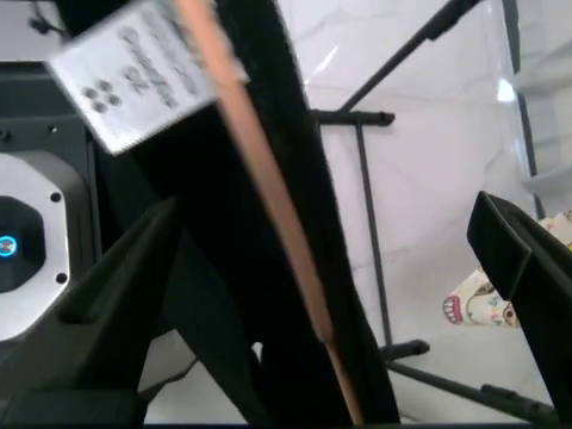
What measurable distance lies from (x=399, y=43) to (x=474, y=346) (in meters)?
1.030

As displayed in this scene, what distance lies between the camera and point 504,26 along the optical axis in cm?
146.4

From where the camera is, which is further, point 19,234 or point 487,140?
point 487,140

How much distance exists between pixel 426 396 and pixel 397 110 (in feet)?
2.941

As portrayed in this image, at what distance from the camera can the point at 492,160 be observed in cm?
134.7

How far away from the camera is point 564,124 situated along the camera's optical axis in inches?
50.58

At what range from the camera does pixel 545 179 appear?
130.8 centimetres

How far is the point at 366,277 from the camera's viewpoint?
1.140 m

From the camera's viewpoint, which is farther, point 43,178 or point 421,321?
point 421,321

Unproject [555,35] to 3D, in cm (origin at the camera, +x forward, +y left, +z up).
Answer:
(129.7, -93.4, 62.1)

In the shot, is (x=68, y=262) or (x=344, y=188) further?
(x=344, y=188)

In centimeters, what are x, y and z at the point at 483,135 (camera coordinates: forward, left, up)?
(135.3, -70.2, 28.2)

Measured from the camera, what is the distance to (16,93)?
31.7cm

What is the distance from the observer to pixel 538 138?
4.497ft

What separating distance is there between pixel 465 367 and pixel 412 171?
0.638m

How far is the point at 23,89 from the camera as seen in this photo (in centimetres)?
31.8

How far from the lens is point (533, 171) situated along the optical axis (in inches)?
54.01

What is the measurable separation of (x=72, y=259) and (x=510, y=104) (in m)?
1.561

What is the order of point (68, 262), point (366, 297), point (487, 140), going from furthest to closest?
1. point (487, 140)
2. point (366, 297)
3. point (68, 262)

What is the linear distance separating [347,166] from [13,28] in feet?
3.048

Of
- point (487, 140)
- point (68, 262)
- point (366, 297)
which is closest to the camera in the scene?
point (68, 262)

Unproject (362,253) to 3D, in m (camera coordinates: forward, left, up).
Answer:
(1.150, -0.229, -0.115)

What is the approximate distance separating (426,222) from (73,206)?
43.56 inches
